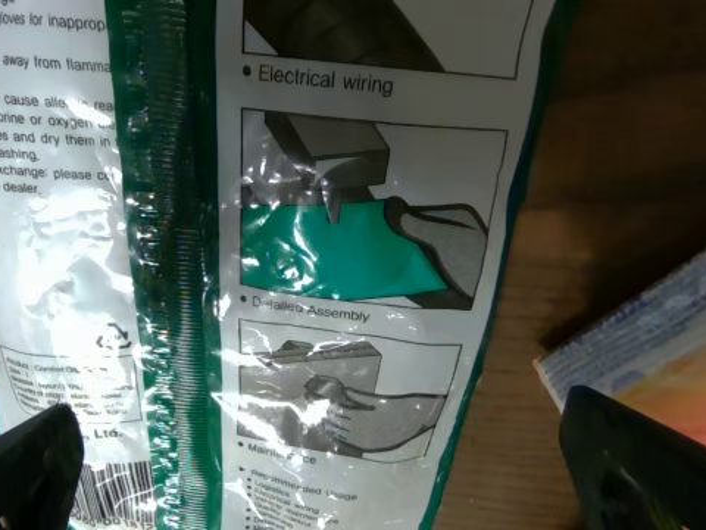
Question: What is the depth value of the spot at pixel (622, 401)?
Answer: It's 10.7 centimeters away.

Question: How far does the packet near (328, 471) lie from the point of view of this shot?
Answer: About 12.9 centimeters from the camera.

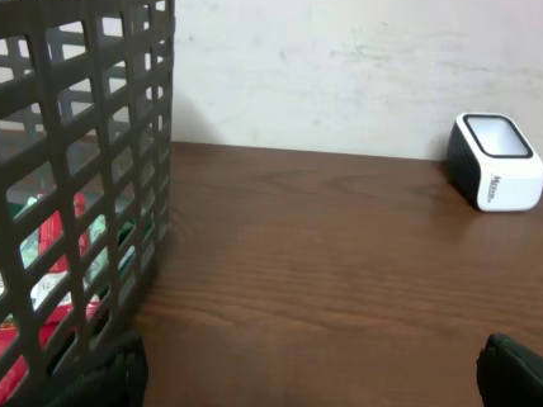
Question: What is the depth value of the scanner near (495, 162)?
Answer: It's 46.1 centimeters away.

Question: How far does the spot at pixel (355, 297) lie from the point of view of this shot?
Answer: About 35.0 centimeters from the camera.

